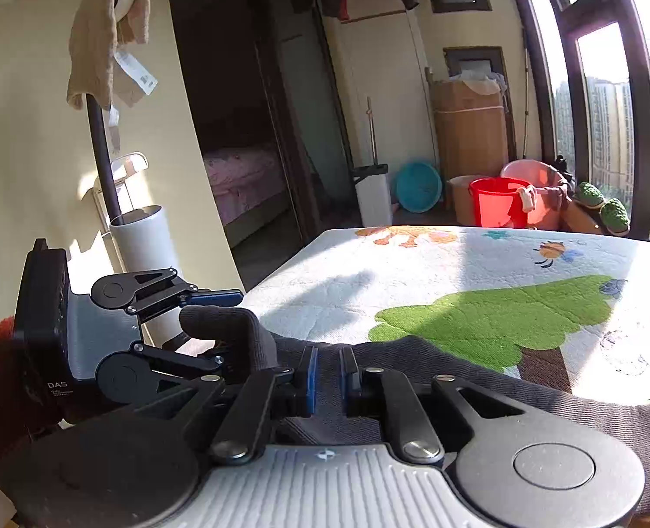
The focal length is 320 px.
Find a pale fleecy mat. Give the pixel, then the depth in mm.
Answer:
[410,269], 416 mm

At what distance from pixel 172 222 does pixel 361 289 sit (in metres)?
0.642

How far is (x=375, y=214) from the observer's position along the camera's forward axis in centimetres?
204.5

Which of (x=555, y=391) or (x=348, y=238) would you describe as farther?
(x=348, y=238)

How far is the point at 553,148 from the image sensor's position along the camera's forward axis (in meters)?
1.746

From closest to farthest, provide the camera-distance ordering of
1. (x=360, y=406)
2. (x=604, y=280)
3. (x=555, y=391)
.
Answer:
(x=360, y=406) → (x=555, y=391) → (x=604, y=280)

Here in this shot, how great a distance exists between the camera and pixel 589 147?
117.3 cm

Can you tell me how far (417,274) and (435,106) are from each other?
1893mm

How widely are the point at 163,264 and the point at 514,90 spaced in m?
2.349

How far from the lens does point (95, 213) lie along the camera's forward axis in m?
0.579

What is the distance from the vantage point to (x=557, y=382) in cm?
19.7

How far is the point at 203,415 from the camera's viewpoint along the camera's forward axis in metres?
0.069

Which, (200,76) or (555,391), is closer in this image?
(555,391)

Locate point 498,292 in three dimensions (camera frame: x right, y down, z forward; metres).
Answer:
(0.191, 0.029, 0.324)

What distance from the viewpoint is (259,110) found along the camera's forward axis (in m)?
1.688

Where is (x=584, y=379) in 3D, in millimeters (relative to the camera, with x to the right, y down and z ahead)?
(207, 89, 186)

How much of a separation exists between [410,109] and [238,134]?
117.4 centimetres

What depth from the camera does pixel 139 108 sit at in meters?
0.687
